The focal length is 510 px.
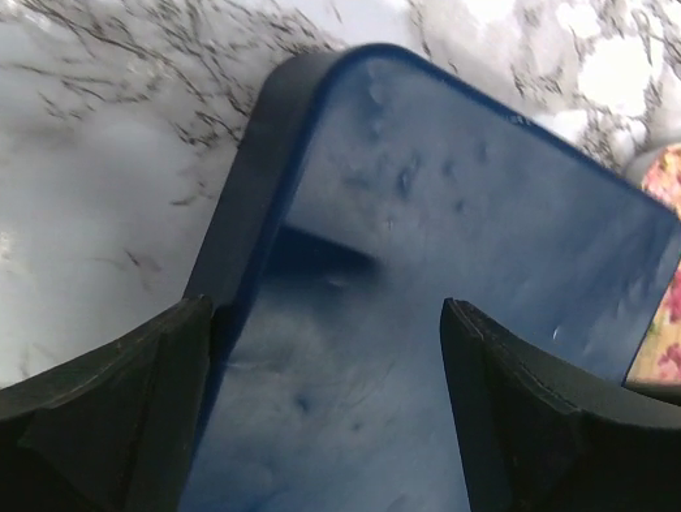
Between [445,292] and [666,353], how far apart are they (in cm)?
28.4

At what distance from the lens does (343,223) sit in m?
0.149

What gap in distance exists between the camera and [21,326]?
0.179m

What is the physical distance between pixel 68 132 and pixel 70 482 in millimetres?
127

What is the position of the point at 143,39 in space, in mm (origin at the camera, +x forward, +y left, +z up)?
(166, 64, 71)

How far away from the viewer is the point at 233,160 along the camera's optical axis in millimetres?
192

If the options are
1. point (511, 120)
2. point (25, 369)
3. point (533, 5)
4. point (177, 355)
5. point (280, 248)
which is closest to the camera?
point (177, 355)

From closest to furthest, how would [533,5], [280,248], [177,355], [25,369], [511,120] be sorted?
1. [177,355]
2. [280,248]
3. [511,120]
4. [25,369]
5. [533,5]

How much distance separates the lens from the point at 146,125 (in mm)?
175

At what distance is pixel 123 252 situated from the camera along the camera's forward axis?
18.6 centimetres

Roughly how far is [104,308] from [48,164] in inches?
2.16

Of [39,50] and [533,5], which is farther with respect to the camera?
[533,5]

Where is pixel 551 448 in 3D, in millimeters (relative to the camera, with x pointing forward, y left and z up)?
(72, -30, -27)

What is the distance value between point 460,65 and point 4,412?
0.207 m

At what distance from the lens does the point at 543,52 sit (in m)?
0.237

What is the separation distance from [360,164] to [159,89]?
7.9 centimetres

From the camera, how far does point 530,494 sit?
8.0 cm

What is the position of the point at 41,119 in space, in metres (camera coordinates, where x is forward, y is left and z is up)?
(0.161, 0.095, 0.043)

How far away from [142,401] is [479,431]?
69 millimetres

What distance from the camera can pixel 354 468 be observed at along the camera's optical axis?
0.590 ft

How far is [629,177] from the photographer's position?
28.7 cm

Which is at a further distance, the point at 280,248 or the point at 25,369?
the point at 25,369

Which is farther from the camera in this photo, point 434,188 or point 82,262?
point 82,262
